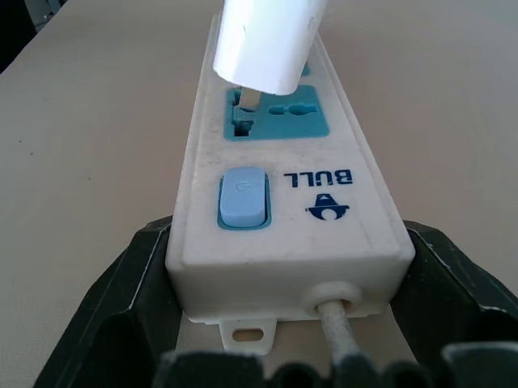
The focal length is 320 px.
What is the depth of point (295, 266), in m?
0.07
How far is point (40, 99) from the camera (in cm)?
18.7
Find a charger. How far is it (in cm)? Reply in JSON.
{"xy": [267, 40], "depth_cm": 7.5}
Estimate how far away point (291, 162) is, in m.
0.09
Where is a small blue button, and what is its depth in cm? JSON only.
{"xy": [244, 197], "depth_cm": 7.6}
